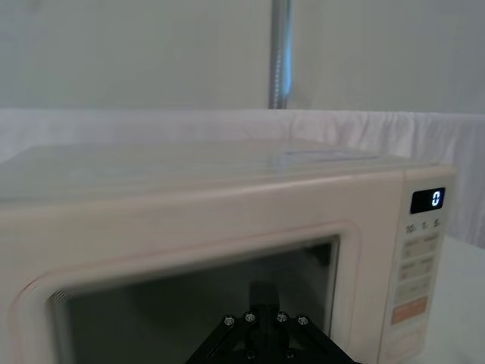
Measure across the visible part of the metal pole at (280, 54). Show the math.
True size: about 5.8 cm
Endpoints: (270, 54), (290, 54)
Size in the image = 290 - 270 = 20 px
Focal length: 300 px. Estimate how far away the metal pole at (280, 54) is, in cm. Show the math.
Depth = focal length * true size / size in the image = 300 * 5.8 / 20 = 87.0 cm
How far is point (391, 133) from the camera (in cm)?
72.8
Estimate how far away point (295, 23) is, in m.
0.832
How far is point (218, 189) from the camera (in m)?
0.208
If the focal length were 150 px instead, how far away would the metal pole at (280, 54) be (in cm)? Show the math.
Depth = focal length * true size / size in the image = 150 * 5.8 / 20 = 43.5 cm
